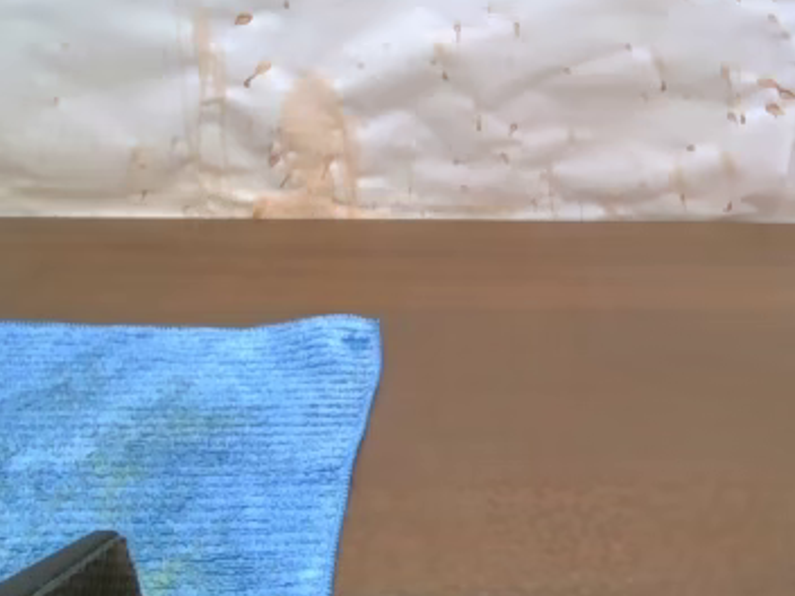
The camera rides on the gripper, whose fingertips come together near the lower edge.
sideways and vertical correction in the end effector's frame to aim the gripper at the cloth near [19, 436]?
Shift 24.5 centimetres to the left and 15.0 centimetres down.
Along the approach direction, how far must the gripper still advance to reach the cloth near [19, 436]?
About 21.6 centimetres.
